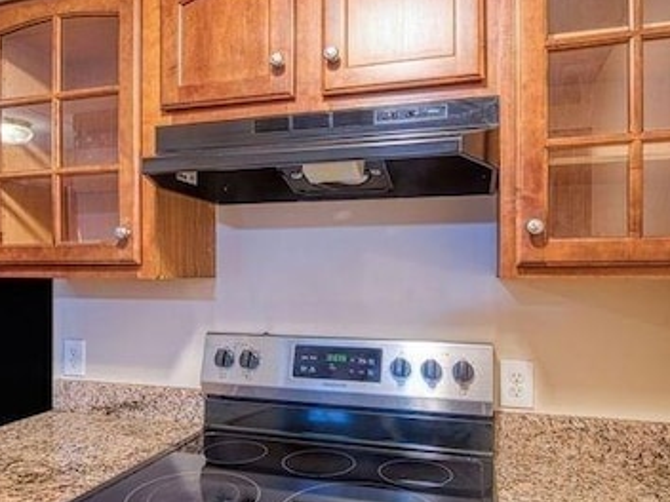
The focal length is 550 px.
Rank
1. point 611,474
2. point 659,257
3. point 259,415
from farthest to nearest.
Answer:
point 259,415, point 611,474, point 659,257

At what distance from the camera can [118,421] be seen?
164 centimetres

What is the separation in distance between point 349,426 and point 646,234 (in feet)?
2.75

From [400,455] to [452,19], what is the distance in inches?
40.3

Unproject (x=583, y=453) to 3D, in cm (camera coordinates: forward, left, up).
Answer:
(135, -61, -50)

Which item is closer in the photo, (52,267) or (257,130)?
(257,130)

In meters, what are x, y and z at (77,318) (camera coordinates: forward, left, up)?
(1.78, 0.86, -0.23)

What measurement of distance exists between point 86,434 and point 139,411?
20cm

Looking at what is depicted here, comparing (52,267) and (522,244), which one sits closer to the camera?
(522,244)

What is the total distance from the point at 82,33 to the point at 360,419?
123cm

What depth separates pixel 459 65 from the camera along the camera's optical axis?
44.4 inches

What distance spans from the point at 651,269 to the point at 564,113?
34cm

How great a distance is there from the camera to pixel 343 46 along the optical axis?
47.2 inches

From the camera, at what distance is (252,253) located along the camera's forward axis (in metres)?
1.61

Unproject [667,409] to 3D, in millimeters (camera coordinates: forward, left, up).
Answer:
(1326, -796, -384)

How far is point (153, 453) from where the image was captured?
4.49 ft

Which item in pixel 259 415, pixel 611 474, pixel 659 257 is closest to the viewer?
pixel 659 257

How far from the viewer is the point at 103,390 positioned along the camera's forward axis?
5.64 ft

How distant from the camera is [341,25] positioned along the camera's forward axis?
3.94ft

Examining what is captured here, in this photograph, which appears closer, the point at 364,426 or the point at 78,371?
the point at 364,426

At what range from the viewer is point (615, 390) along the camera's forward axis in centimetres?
136

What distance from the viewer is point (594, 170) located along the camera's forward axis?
110cm

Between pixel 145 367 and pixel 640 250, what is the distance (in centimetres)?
140
